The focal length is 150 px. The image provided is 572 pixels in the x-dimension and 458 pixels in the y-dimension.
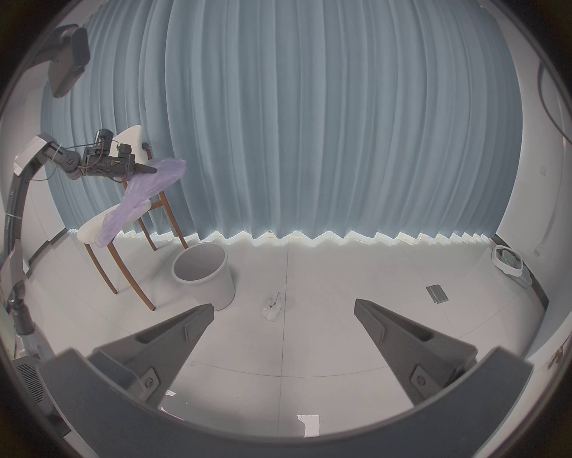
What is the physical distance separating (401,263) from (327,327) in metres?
0.598

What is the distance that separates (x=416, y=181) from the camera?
71.3 centimetres

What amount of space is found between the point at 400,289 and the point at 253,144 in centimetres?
104.9

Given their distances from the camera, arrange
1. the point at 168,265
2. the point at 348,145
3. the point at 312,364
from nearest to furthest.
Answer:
the point at 312,364, the point at 348,145, the point at 168,265

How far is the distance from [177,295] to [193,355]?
327 millimetres

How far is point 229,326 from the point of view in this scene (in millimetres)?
545

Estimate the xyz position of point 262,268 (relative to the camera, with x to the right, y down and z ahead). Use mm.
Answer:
(-119, 203, 815)

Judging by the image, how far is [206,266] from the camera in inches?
26.81

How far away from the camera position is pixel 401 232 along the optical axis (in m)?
0.949

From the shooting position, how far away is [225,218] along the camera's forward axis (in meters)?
0.944

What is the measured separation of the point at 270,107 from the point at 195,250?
2.410 ft

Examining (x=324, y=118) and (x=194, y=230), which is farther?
(x=194, y=230)

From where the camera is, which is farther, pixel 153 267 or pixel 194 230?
pixel 194 230

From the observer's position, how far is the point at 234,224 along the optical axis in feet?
3.291

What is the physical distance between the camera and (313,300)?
2.102 feet

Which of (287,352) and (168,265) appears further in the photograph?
(168,265)

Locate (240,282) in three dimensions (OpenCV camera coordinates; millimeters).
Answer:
(-216, 260, 735)

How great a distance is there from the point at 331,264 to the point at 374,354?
1.603ft

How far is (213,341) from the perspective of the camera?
0.490 m

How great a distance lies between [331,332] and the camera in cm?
51.6

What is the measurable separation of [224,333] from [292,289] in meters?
0.352

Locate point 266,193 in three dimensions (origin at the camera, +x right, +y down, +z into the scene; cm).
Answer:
(-10.8, -21.9, 90.7)

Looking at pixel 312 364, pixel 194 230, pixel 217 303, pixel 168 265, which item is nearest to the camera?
pixel 312 364
